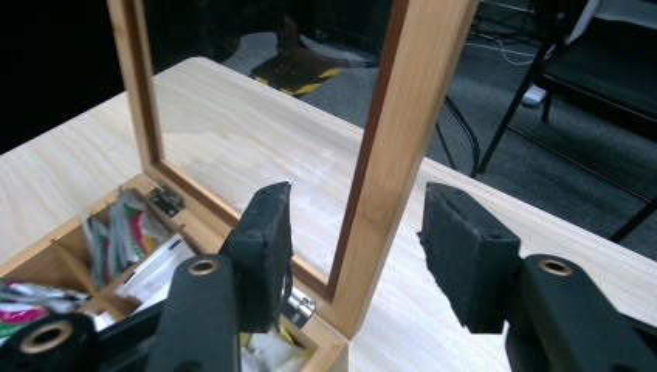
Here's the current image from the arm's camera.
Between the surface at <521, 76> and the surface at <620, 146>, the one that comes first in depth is the surface at <620, 146>.
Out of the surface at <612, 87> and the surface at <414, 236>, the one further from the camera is the surface at <612, 87>.
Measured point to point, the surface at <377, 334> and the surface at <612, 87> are 92 centimetres apart.
